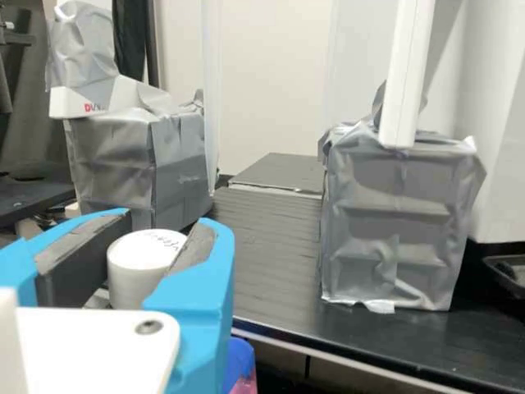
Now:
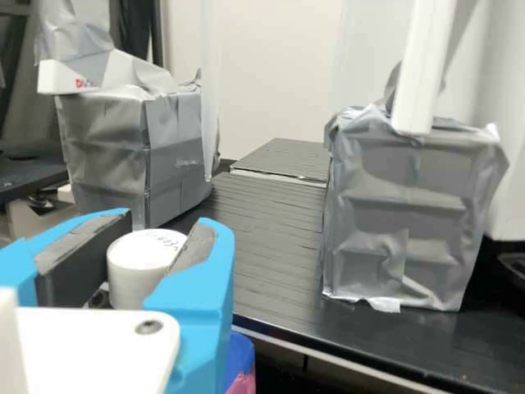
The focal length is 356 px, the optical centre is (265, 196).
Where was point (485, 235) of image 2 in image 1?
[469, 239]
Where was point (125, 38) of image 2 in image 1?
[121, 62]
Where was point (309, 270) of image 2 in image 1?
[308, 277]
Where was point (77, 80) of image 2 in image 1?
[86, 105]
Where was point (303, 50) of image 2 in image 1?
[296, 68]
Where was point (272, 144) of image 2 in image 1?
[268, 158]
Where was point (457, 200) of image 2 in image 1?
[441, 207]
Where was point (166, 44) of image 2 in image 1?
[162, 65]
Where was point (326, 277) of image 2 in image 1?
[324, 283]
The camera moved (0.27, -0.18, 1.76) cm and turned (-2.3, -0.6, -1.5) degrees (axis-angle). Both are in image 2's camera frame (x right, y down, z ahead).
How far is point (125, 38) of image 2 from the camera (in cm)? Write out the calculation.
Match in image 1: (121, 62)
Lens distortion: small
Corrected for the turn = (121, 62) rotated by (2.3, 0.6, 1.5) degrees = (127, 42)
Disparity in y = 42 - 38 = 4 px, too small to triangulate
Estimated depth: about 117.8 cm
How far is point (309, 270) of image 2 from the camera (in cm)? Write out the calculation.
Match in image 1: (308, 277)
Lens distortion: small
Corrected for the turn = (308, 277) rotated by (2.3, 0.6, 1.5) degrees = (309, 263)
Disparity in y = 263 - 270 = -7 px, too small to triangulate
Estimated depth: about 27.0 cm
